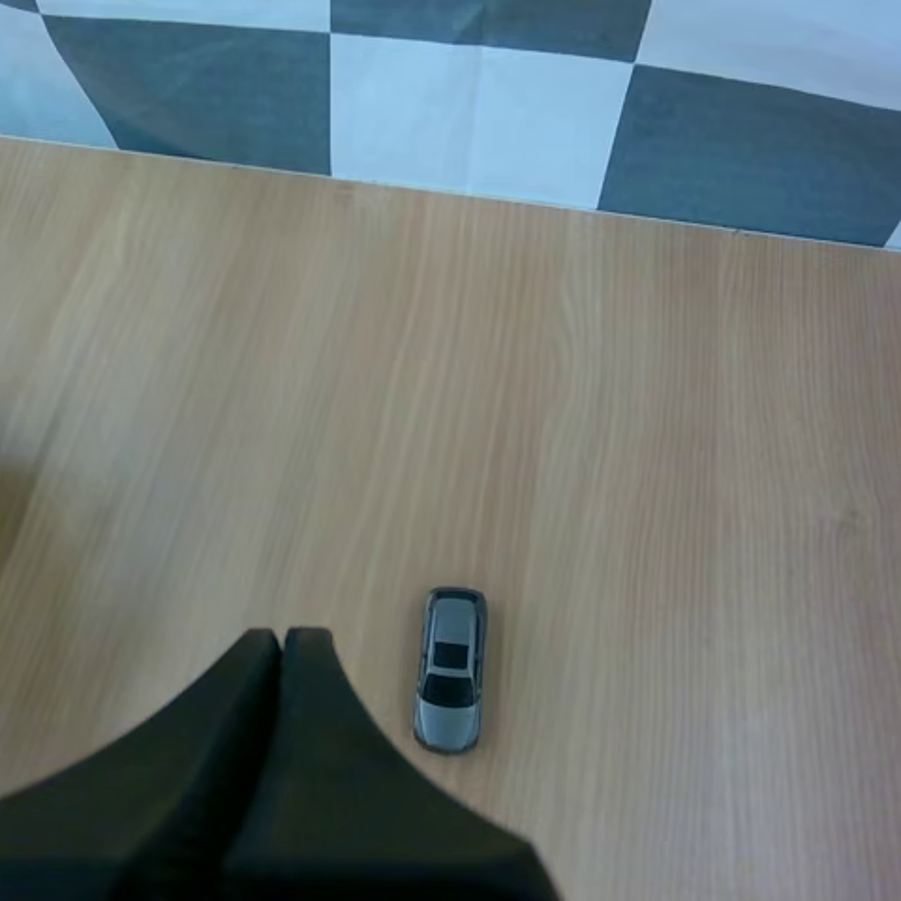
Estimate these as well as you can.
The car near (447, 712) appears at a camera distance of 290 mm.
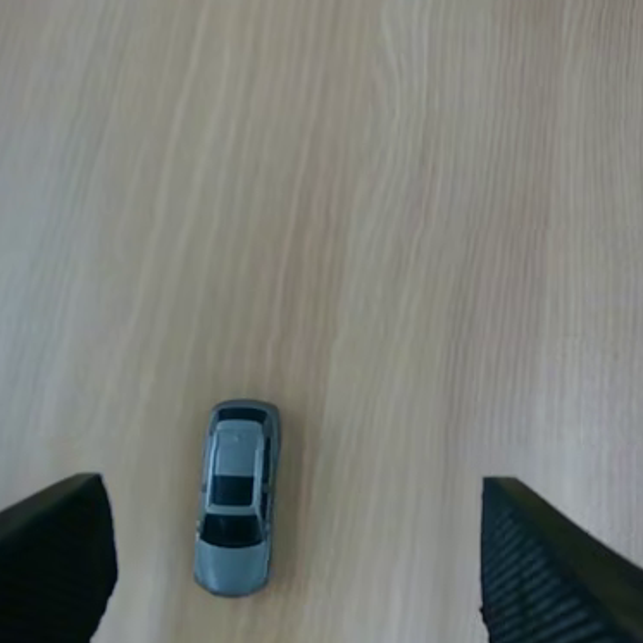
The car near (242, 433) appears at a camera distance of 233 mm.
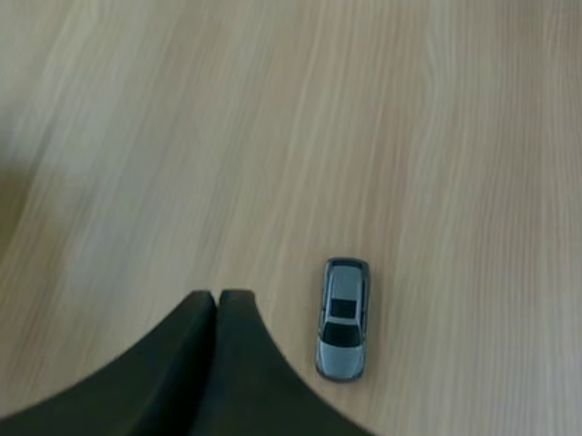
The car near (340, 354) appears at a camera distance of 289 mm.
